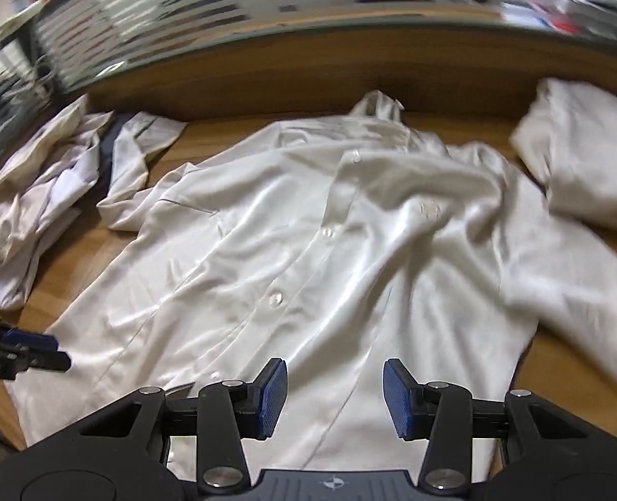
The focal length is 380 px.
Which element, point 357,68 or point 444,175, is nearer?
point 444,175

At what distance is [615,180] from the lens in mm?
263

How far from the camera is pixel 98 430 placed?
0.07 meters

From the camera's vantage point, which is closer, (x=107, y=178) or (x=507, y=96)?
(x=507, y=96)

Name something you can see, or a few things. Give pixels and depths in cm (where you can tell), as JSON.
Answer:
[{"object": "wooden table", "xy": [61, 291], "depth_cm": 44.6}, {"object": "cream button-up shirt", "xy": [346, 266]}]

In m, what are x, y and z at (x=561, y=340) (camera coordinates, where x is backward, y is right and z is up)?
(-0.233, 0.191, -0.066)

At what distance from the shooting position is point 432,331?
25.5 centimetres

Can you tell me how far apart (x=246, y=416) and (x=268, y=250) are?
290 mm

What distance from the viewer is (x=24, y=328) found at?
1.412 ft

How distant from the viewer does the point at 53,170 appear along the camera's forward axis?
21.85 inches

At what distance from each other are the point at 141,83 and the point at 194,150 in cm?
21.1

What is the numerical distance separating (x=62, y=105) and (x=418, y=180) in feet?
2.72

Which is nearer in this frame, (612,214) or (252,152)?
(612,214)

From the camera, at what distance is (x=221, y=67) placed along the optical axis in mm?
527

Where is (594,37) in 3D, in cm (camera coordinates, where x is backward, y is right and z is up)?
(-30.8, 33.8, 27.7)

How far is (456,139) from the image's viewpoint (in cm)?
44.0

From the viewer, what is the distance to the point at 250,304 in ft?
1.07

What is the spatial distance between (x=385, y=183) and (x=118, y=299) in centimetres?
31.8
